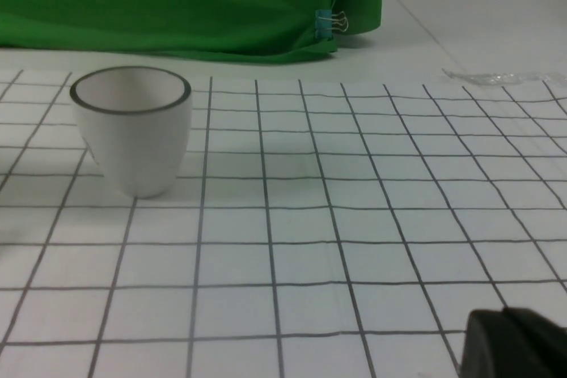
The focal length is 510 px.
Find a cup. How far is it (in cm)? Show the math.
Pixel: (131, 100)
Opposite edges: (130, 66), (130, 195)
Apparent size = 195 - 66 = 129 px
Physical size ≈ 9.3 cm
Distance from the camera = focal length × physical size / apparent size = 510 × 9.3 / 129 = 36.8 cm
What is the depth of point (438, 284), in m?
0.329
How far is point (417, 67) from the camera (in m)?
0.633
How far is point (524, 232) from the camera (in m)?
0.381
